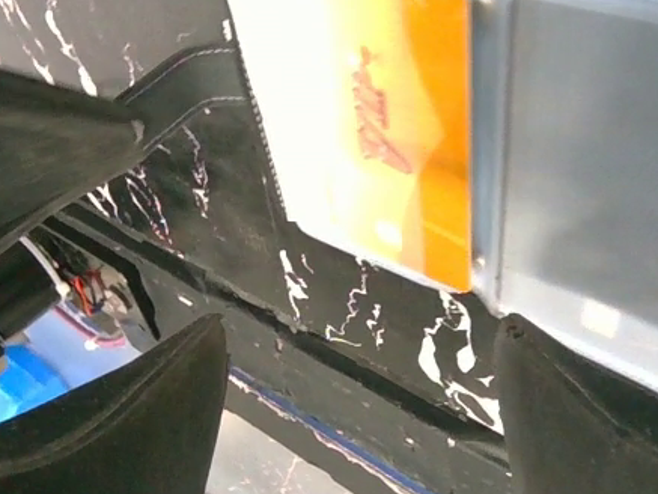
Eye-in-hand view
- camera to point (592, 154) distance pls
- 12.6cm.
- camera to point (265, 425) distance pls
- 40.5cm.
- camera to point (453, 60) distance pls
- 13.4cm.
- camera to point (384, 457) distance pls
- 32.9cm.
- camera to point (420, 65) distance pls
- 14.1cm.
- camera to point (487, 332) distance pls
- 20.4cm.
